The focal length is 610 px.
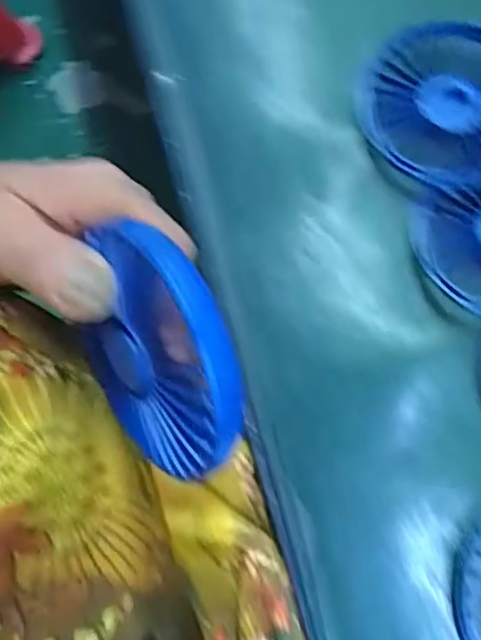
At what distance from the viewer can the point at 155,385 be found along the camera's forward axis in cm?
20.5

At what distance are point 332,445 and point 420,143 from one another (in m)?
0.150

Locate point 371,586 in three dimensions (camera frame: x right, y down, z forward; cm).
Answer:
(5.8, 11.6, 27.5)

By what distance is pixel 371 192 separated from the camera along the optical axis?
29.1cm

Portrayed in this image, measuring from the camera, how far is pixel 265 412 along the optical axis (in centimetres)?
28.5

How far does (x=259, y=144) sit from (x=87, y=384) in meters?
0.146

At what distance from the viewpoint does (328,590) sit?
10.98 inches

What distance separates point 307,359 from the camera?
11.20 inches

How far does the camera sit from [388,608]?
27.1 centimetres

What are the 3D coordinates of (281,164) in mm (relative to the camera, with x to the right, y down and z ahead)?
(21, -79, 300)

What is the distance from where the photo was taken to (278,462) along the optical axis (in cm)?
28.5

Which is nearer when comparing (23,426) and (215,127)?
(23,426)

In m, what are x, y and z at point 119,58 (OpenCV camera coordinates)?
(-0.207, -0.453, 1.034)

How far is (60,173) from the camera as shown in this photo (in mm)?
217

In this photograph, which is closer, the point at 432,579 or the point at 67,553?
the point at 67,553

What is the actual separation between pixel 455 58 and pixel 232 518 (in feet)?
0.808

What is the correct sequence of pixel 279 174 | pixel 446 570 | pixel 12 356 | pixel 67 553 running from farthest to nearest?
1. pixel 279 174
2. pixel 446 570
3. pixel 12 356
4. pixel 67 553

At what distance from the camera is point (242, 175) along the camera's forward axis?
0.988ft

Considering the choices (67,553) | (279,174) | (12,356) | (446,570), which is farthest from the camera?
(279,174)

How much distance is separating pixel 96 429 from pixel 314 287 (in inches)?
4.68

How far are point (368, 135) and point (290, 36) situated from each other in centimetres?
7.1

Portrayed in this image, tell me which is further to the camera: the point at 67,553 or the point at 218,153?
the point at 218,153

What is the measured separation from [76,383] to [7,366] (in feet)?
0.083
